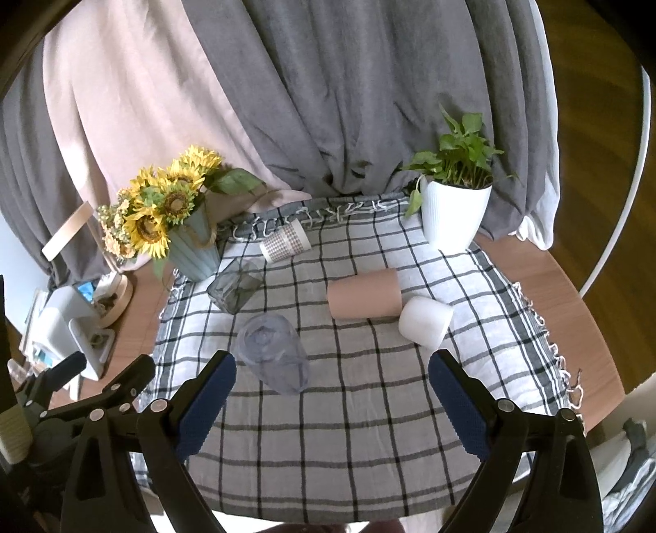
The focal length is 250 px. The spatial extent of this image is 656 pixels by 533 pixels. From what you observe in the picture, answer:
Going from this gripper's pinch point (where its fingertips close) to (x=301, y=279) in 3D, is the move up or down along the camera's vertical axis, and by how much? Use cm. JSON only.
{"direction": "up", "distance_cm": 4.1}

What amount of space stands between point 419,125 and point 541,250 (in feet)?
1.359

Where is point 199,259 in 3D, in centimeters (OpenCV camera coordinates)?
(-28.2, -4.8, 48.6)

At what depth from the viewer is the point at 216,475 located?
0.248 metres

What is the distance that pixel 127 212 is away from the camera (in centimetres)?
31.4

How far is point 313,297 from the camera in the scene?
449 millimetres

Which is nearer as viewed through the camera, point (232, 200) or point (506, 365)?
point (506, 365)

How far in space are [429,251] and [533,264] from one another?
25.4cm

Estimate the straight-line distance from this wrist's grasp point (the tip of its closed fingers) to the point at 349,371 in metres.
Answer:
0.236

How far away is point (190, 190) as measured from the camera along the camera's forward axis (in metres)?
0.353

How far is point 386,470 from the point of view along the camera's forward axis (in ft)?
0.789

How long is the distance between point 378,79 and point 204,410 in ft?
1.674

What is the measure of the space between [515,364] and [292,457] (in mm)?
347

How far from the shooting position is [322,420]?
0.300 meters

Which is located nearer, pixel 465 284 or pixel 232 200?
pixel 465 284

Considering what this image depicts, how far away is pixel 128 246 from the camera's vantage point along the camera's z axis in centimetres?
33.3

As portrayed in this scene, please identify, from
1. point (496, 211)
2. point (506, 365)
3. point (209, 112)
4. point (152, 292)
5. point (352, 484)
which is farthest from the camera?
point (152, 292)

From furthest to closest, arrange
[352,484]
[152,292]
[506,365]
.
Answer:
[152,292] → [506,365] → [352,484]

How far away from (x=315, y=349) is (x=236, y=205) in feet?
1.381

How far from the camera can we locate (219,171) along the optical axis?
18.62 inches

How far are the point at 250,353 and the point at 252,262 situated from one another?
1.060 ft

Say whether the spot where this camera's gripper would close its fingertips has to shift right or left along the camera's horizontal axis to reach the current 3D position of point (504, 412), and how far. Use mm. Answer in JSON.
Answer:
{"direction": "right", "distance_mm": 55}

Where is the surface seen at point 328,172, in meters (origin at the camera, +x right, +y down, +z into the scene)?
(-0.007, -0.250, 0.541)

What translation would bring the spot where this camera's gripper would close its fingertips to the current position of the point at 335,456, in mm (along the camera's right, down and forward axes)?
(4, 182, 134)

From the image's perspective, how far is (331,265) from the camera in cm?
49.7

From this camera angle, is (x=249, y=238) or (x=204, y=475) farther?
(x=249, y=238)

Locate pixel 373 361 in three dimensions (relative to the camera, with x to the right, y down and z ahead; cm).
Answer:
(6.1, 11.5, 35.1)
